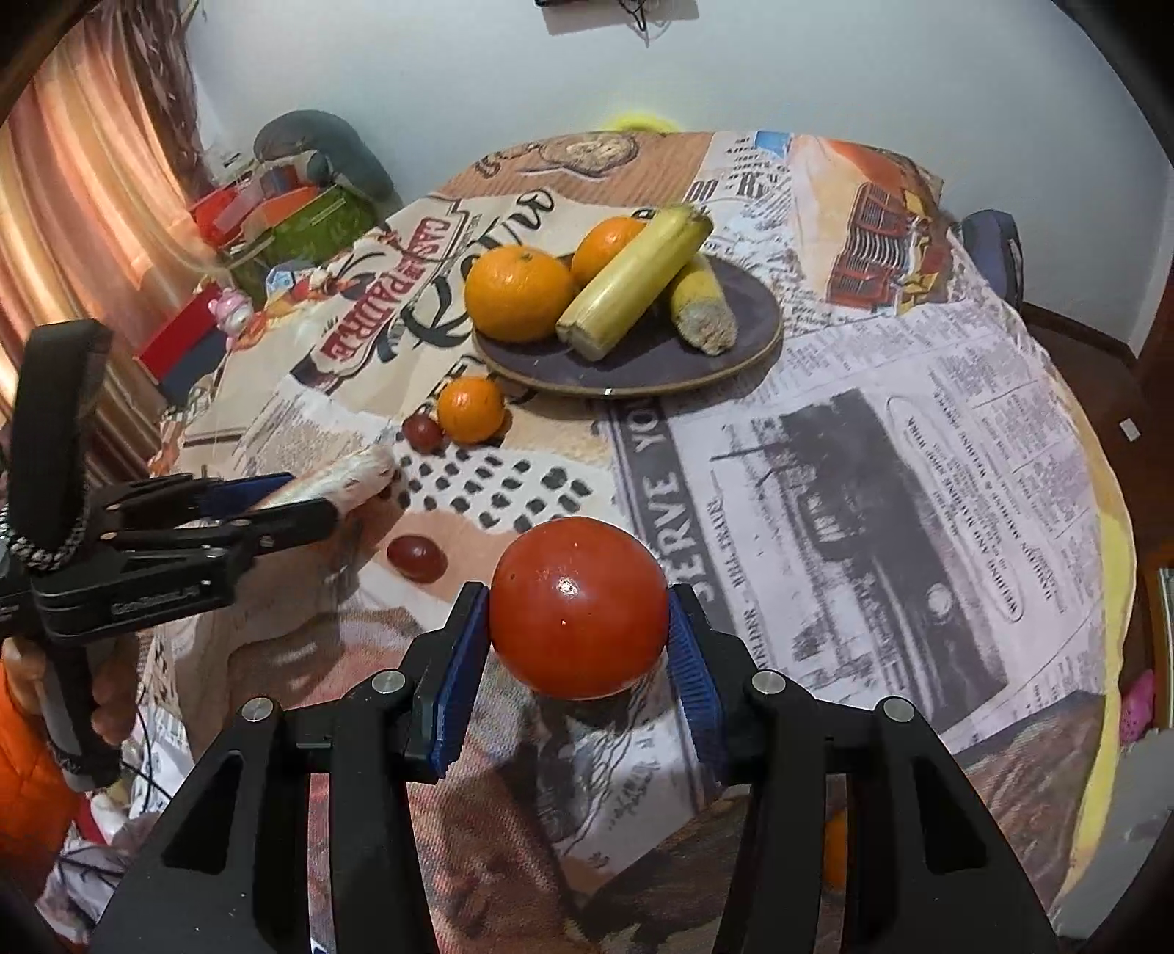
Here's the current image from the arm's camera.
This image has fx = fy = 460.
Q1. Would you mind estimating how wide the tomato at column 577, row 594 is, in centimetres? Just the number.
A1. 4.5

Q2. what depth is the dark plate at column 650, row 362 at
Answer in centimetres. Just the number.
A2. 24.5

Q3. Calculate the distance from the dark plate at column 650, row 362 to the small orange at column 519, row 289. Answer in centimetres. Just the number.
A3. 8.5

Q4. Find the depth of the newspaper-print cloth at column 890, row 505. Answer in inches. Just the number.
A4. 6.6

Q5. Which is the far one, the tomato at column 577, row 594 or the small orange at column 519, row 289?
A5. small orange

